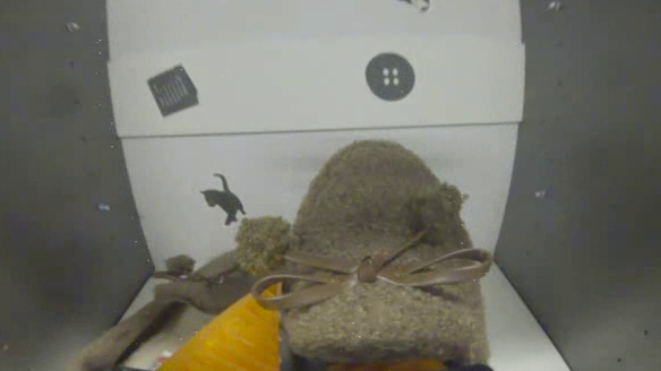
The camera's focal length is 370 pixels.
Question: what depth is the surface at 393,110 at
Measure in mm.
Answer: 286

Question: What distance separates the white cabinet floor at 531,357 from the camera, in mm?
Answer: 237

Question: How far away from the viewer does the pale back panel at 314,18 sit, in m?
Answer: 0.256

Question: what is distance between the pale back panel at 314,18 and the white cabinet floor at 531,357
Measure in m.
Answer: 0.356

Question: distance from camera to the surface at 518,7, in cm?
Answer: 25.3

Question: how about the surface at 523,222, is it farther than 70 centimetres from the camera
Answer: No

